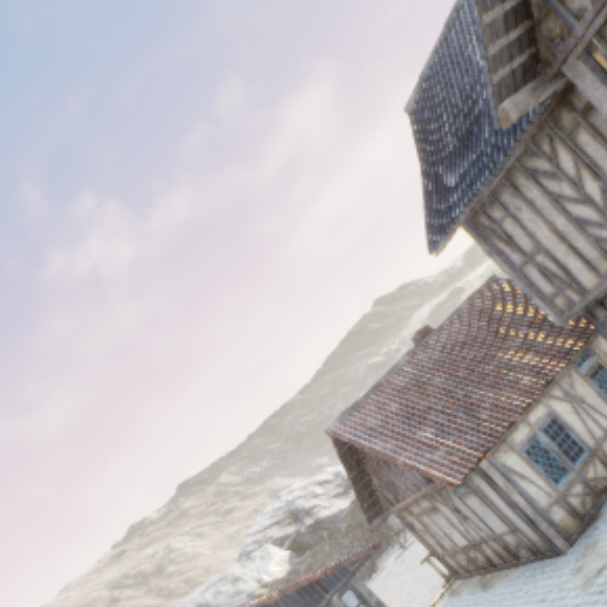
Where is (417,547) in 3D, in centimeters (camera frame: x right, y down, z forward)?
(517, 1106, 2834)

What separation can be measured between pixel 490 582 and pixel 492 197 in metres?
10.1

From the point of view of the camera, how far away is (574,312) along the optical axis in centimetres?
1323

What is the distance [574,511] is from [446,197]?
7740mm

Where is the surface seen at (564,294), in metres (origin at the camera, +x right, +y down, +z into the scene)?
(5.26, -0.11, 13.24)

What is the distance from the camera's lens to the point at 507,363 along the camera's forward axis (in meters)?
17.2

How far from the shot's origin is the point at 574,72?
998cm

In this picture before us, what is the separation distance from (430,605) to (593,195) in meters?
13.3

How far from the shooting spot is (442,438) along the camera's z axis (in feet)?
51.4

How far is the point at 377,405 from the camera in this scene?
17.6 meters

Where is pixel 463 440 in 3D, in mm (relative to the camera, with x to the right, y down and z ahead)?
(3851, 3328, 15357)

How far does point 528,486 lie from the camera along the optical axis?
14.7 meters

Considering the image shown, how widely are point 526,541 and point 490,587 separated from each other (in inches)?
85.0

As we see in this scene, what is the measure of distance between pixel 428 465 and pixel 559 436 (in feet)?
11.3

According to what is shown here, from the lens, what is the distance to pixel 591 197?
11766 millimetres

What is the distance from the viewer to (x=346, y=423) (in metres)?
17.4

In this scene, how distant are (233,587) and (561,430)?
25.4m

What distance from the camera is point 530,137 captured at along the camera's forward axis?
39.5 feet
